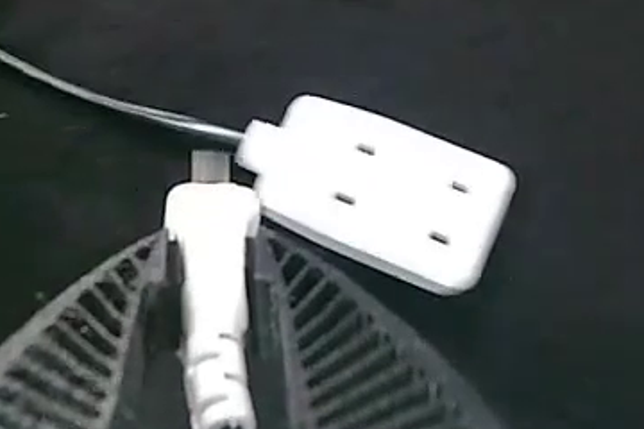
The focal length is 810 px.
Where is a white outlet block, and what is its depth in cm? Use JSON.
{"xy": [389, 192], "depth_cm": 17.1}
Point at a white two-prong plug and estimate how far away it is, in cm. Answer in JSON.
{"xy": [208, 279], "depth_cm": 12.1}
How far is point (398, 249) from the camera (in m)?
0.168
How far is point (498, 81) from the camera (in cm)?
19.8
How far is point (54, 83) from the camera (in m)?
0.197
